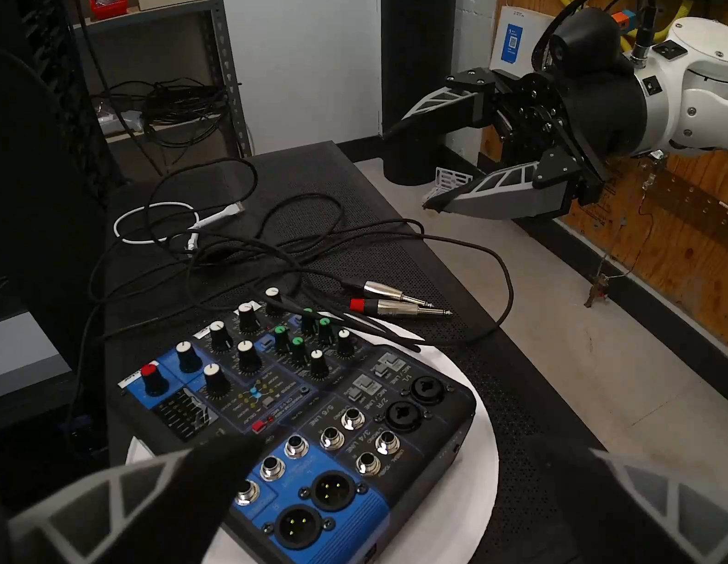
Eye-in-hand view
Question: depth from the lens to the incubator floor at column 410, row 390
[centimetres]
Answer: I can't see the incubator floor here.

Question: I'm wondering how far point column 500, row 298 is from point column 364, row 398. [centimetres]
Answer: Around 119.6 centimeters, point to point.

